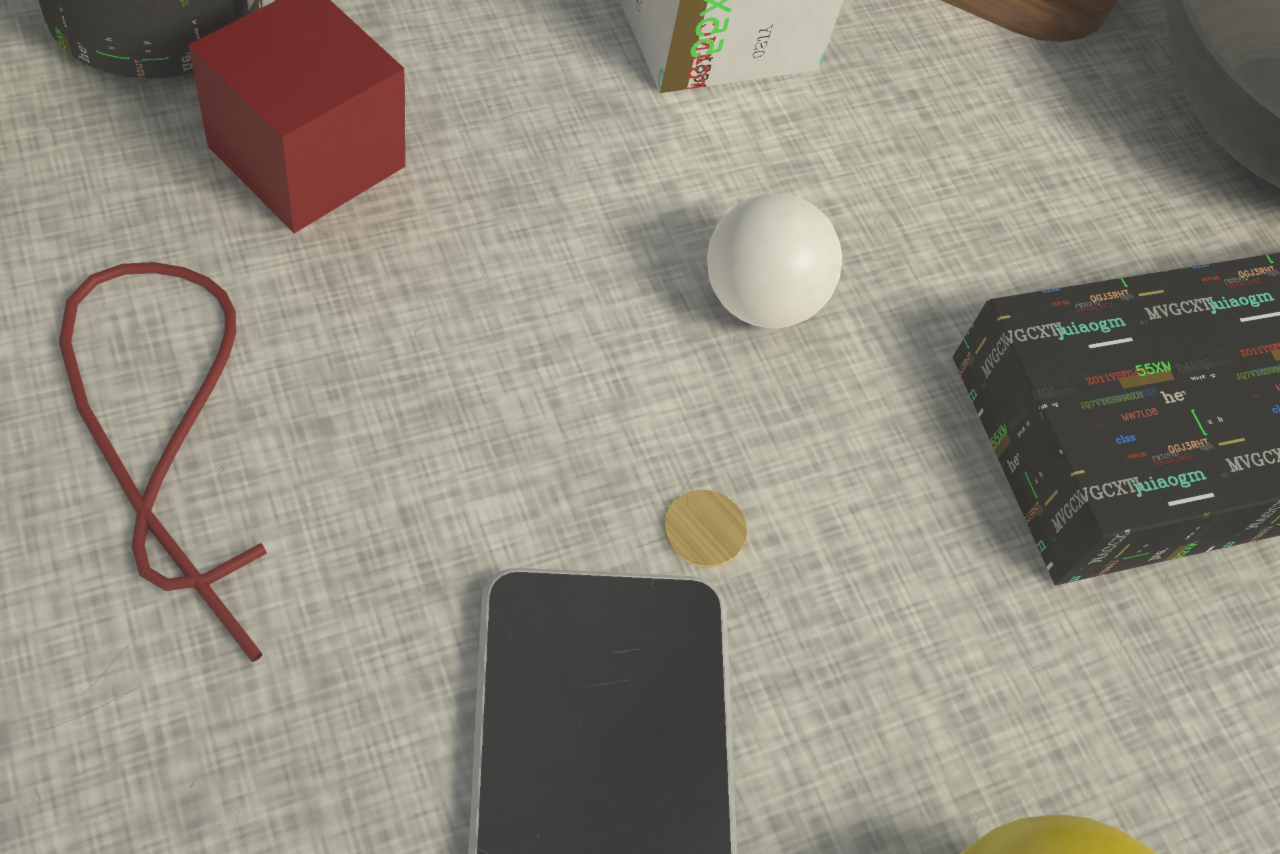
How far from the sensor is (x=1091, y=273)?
1.588 ft

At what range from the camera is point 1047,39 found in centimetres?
54.1

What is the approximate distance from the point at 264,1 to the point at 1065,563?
1.102ft

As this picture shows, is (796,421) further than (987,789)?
Yes

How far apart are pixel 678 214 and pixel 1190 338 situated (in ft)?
0.558

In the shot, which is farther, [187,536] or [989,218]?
[989,218]

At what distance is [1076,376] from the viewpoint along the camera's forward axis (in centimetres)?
41.6

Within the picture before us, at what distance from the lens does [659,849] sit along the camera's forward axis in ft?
1.162

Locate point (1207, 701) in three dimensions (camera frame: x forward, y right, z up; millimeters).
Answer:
(407, 168, -81)

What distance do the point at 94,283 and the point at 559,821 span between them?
0.217 m

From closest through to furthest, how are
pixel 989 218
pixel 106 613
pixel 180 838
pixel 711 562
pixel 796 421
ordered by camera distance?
pixel 180 838 → pixel 106 613 → pixel 711 562 → pixel 796 421 → pixel 989 218

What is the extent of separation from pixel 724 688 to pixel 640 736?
0.028 m

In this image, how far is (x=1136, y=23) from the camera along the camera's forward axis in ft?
1.818

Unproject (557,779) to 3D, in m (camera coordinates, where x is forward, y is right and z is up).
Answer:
(0.359, -0.022, -0.092)

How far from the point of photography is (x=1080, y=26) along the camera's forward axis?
538 mm

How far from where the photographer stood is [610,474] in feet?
1.367

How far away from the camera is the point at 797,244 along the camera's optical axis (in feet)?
1.374
